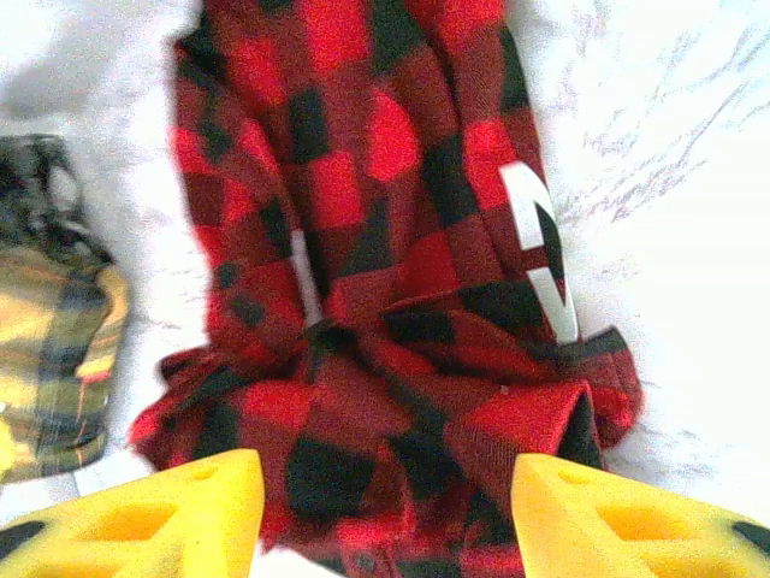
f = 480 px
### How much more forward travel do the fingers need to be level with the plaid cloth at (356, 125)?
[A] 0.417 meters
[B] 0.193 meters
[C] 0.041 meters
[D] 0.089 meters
B

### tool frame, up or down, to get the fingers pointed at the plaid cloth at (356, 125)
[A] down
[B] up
B

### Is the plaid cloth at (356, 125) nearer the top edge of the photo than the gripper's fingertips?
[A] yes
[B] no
A

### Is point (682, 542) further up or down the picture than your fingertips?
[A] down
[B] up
A

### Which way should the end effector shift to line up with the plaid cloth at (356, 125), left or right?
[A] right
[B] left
B

